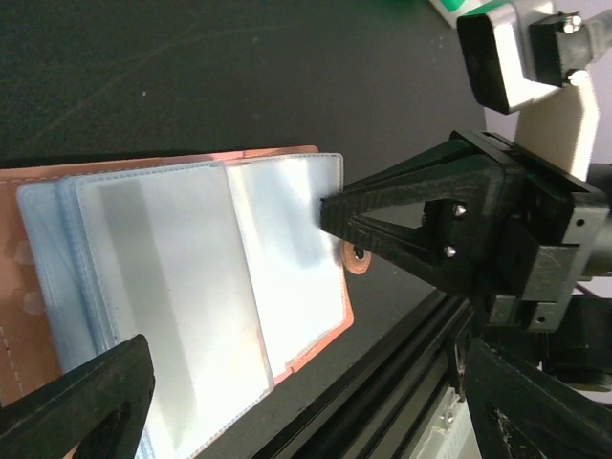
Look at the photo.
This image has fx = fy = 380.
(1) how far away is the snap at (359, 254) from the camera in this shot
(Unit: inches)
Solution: approximately 7.8 inches
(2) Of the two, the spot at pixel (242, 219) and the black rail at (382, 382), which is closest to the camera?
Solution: the spot at pixel (242, 219)
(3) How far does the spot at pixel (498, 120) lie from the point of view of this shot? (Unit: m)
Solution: approximately 0.633 meters
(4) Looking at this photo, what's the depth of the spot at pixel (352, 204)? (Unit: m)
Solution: approximately 0.175 meters
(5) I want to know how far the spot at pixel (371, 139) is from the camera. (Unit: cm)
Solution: approximately 26.9 centimeters
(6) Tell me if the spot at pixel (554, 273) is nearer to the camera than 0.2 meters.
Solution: yes
